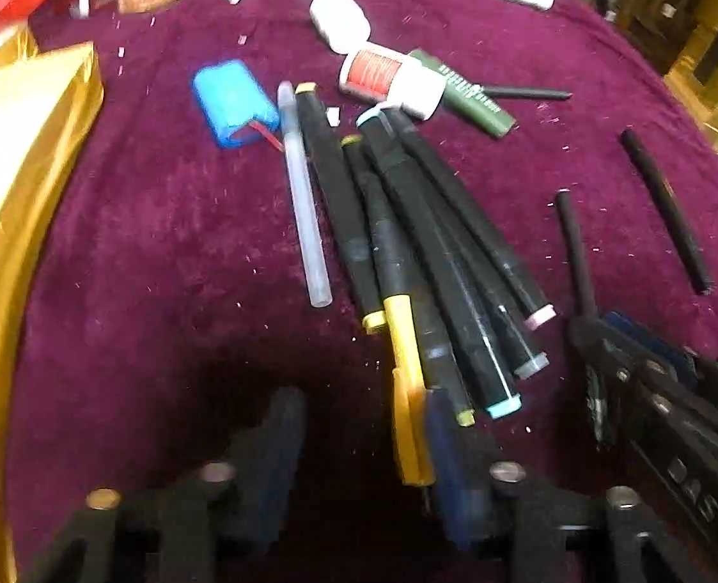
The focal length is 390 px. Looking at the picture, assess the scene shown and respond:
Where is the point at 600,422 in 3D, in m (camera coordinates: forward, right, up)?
(0.139, 0.103, -0.056)

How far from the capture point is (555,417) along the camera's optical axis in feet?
0.473

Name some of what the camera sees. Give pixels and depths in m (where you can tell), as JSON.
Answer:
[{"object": "green tube", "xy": [464, 93], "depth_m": 0.216}, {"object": "blue battery pack", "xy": [234, 100], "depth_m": 0.193}, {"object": "clear tube", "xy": [304, 195]}, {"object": "red-and-white bottle", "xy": [394, 80], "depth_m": 0.198}, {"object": "gold-rimmed white tray", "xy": [16, 234]}, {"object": "yellow-ended pen", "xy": [406, 362], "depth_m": 0.134}]

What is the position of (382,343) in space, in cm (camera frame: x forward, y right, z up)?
(15.3, 0.9, -2.0)

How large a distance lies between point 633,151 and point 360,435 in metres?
0.287

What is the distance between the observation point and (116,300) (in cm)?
14.7

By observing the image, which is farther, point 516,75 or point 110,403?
point 516,75

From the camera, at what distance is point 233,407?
13.4 centimetres

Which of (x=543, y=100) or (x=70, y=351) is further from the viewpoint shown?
(x=543, y=100)

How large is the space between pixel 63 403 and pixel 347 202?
14.8 centimetres

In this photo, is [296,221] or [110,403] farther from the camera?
[296,221]

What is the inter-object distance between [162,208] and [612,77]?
44.5cm

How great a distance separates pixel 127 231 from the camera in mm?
164

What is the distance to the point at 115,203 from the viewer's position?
171 millimetres

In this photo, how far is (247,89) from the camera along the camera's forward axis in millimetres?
199

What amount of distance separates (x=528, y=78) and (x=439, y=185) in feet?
0.634

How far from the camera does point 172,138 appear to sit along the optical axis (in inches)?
7.73

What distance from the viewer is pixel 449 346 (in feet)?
0.462
